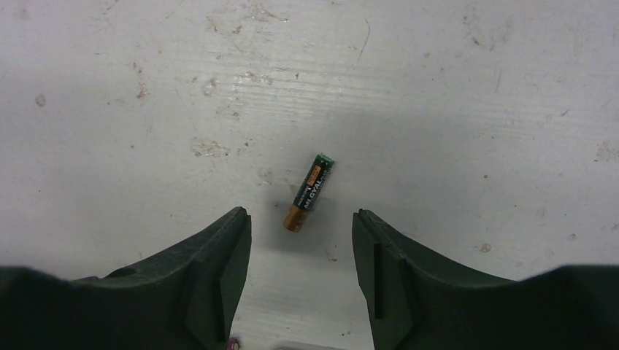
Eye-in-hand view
Q1. depth of the point at column 285, row 103
Answer in a sentence.
A1. I'd estimate 16.6 cm.

Q2. Tell me how far into the scene the point at column 436, row 62 sits, measured from the camera. Tell me briefly.
A2. Somewhere near 15.6 cm.

Q3. Please tell me the depth of the point at column 539, row 155 as seen from the camera. Answer in a sentence.
A3. I'd say 15.8 cm.

Q4. What is the distance between the camera and the point at column 179, row 189? Tell me briefly.
A4. 17.9 cm from the camera.

